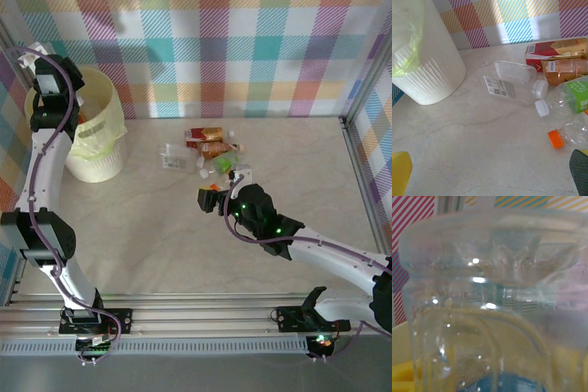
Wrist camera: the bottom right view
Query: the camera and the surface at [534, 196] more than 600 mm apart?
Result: No.
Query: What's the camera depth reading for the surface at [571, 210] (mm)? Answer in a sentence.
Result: The distance from the camera to the surface at [571, 210] is 246 mm.
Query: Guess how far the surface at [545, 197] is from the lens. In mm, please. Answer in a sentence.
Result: From where the picture was taken, the surface at [545, 197] is about 255 mm away.
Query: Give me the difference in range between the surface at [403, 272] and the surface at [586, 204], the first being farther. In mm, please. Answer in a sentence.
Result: The range offset of the surface at [403, 272] beyond the surface at [586, 204] is 95 mm.
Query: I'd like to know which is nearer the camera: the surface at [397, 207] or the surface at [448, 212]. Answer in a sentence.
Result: Between the surface at [397, 207] and the surface at [448, 212], the one more in the foreground is the surface at [397, 207].
